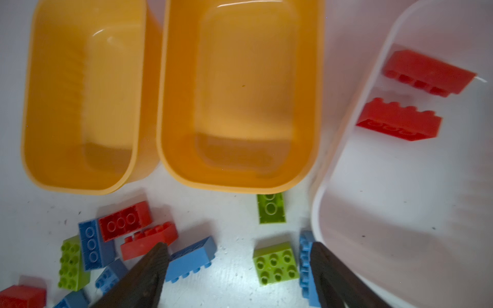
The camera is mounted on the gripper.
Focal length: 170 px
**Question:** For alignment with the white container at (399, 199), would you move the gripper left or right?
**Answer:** Right

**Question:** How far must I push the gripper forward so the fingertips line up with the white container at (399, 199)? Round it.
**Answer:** 4 in

